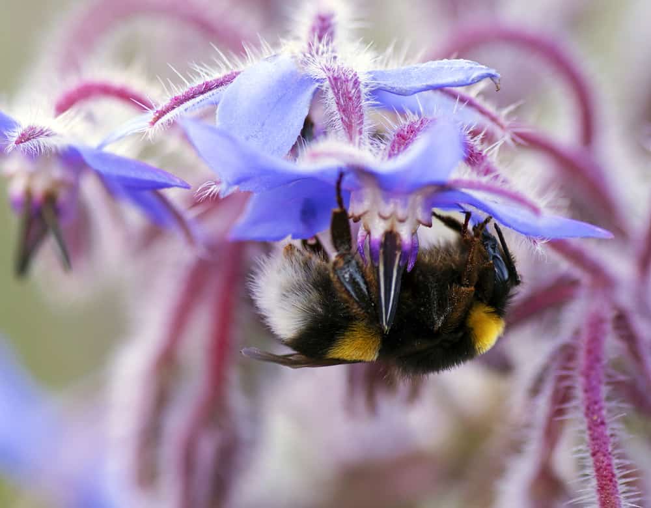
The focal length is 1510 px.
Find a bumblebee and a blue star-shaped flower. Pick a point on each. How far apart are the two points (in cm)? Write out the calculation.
Bumblebee: at (365, 303), depth ≈ 8.5 cm
Blue star-shaped flower: at (364, 183), depth ≈ 8.2 cm
Gap in the image plane ≈ 0.7 cm
Depth gap = 8.5 - 8.2 = 0.3 cm
Total distance = √(gap in the image plane² + depth gap²) = √(0.7² + 0.3²) = 0.8 cm
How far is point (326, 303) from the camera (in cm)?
8.5
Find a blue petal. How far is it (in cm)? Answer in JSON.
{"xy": [521, 218], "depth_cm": 8.3}
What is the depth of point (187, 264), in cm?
11.1
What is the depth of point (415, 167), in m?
0.08
